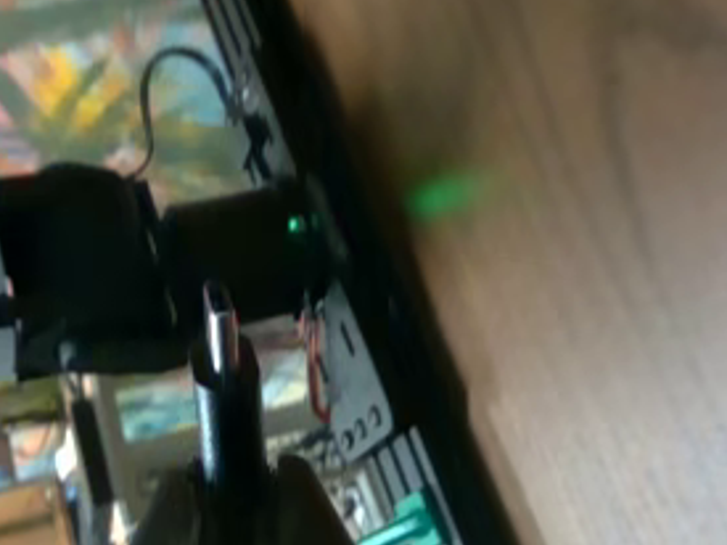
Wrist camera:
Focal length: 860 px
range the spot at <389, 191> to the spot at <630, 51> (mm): 155
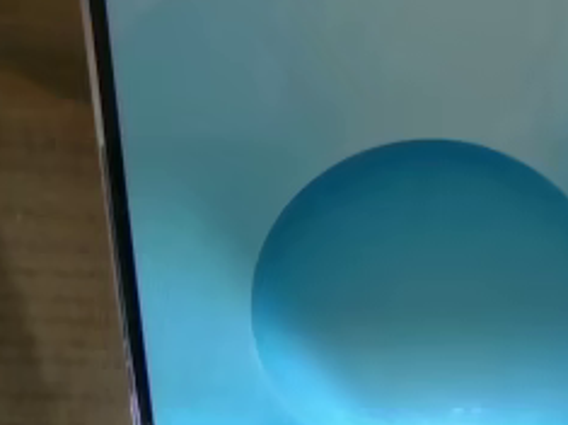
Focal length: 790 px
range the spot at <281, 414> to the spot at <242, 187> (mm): 28
